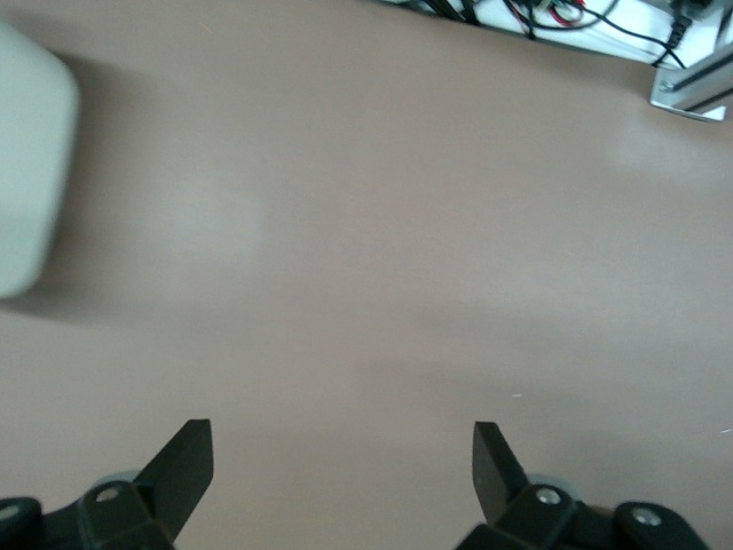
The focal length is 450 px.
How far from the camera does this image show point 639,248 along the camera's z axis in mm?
476

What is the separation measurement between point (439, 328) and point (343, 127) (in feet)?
0.761

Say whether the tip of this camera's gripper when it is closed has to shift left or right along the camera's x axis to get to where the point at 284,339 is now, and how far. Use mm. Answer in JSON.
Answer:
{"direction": "left", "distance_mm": 79}

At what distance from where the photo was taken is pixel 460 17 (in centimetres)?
45.7

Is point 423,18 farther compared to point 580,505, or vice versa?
point 423,18

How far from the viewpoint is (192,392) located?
0.460 m

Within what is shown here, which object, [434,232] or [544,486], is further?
[434,232]

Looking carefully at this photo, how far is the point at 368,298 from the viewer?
18.29 inches

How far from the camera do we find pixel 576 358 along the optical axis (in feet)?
1.561

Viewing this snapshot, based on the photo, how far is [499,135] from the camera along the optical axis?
466mm

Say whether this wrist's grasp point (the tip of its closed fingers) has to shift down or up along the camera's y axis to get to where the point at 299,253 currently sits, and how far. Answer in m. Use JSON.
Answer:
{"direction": "up", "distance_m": 0.089}

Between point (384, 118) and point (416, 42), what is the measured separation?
0.086 m

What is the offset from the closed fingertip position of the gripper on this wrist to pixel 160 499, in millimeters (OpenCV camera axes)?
(-45, -4, -48)

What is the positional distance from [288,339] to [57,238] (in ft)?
0.841

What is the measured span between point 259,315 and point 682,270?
457 millimetres

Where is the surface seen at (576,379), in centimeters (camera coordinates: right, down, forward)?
(22.3, 10.8, 47.7)

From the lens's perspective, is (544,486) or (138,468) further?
(138,468)

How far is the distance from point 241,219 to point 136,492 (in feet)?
1.219

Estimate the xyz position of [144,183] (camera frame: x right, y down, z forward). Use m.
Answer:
(-0.231, -0.098, 0.452)

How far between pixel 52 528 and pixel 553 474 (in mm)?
491

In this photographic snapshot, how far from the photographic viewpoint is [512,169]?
468mm

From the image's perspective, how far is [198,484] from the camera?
0.141 meters

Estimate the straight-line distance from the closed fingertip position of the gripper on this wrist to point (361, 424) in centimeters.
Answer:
31.7

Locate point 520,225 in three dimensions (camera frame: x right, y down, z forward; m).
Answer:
(0.159, -0.058, 0.470)

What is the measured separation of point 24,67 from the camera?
1.222ft
